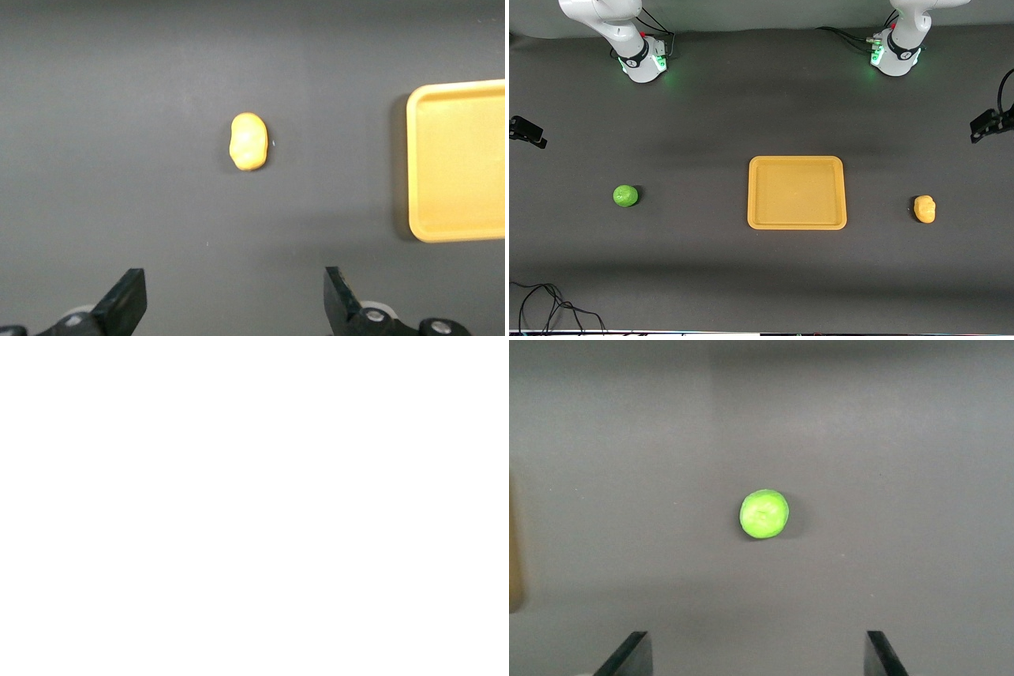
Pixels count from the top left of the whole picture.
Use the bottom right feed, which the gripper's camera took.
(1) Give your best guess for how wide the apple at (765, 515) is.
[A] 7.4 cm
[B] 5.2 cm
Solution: A
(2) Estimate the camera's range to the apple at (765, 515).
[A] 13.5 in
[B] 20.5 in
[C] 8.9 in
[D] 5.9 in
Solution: B
